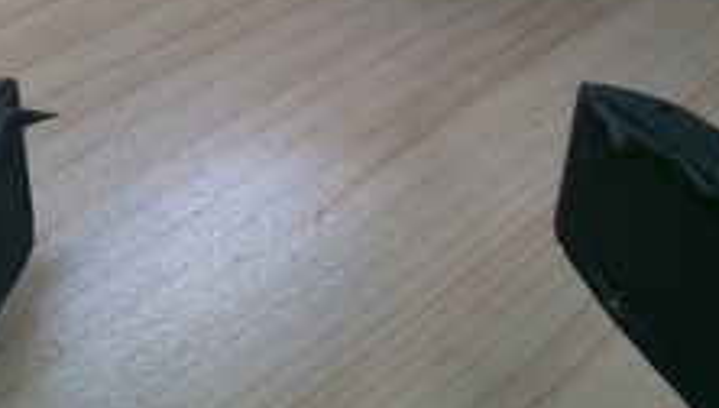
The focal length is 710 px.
**What's the distance to the point at x=374, y=63 from the camera position? No need to be exact.**
Maybe 15 cm.

**Tell me the distance from the camera to the point at x=34, y=127. No need to be exact.**
I'd estimate 12 cm.

**How far into the scene is the point at x=131, y=344, counting from the camera? No need to be exact.**
Roughly 11 cm.

